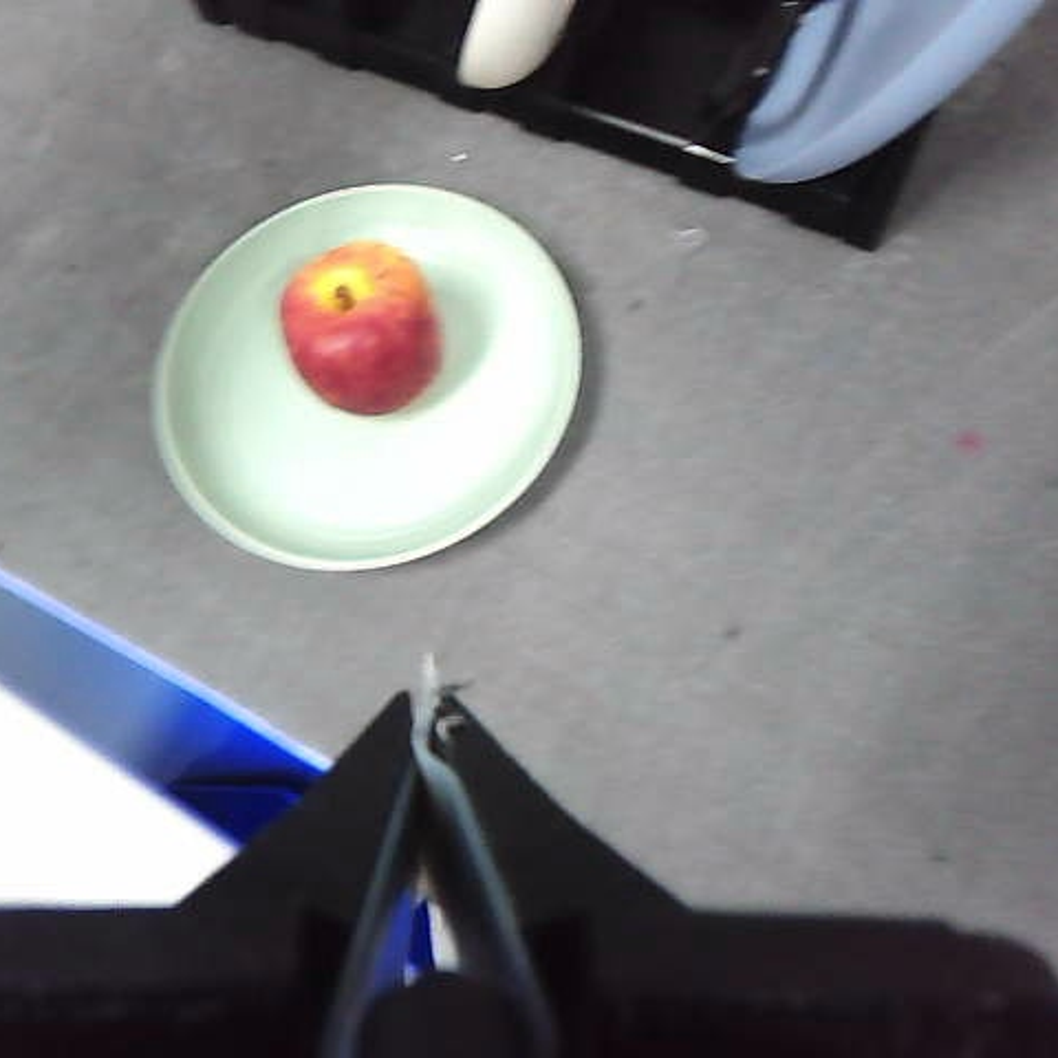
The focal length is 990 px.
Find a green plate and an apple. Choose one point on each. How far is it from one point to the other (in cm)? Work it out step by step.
Green plate: pixel (314, 486), depth ≈ 46.8 cm
Apple: pixel (358, 309), depth ≈ 42.1 cm
Difference across the image ≈ 7.7 cm
Depth difference = 46.8 − 42.1 = 4.7 cm
Straight-line distance = √(difference across the image² + depth difference²) = √(7.7² + 4.7²) = 9.0 cm
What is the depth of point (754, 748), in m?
0.404
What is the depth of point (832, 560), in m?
0.424
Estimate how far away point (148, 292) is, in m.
0.523
